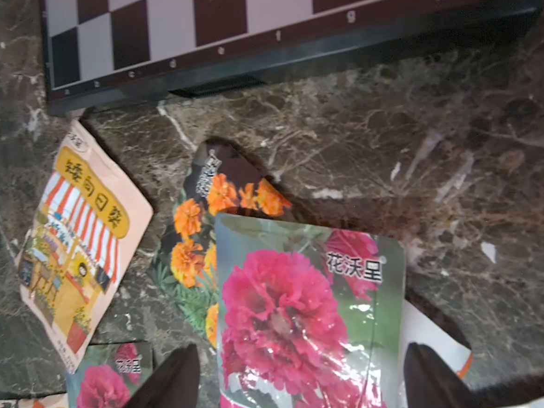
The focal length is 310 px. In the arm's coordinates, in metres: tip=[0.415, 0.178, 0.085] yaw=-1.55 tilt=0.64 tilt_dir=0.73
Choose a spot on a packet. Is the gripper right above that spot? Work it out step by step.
Packet: pixel (311, 283)
Where the gripper would land: (349, 303)
Gap right in the image ≈ -0.020 m
Gap up in the image ≈ 0.005 m
Image right, in the arm's axes = (cos(yaw), sin(yaw)) = (cos(-1.55), sin(-1.55)) = (0.021, -1.000)
Image up, in the arm's axes = (-sin(yaw), cos(yaw)) = (1.000, 0.021)
Move = gap right × image right + gap up × image up = -0.020 × (0.021, -1.000) + 0.005 × (1.000, 0.021) = (0.005, 0.020) m
Goal = tip + move = (0.415, 0.178) + (0.005, 0.020) = (0.420, 0.198) m
Length of the move = √(0.005² + 0.020²) = 0.021 m
Lined up (within 0.02 m)? 0.021 ≥ 0.02, so no
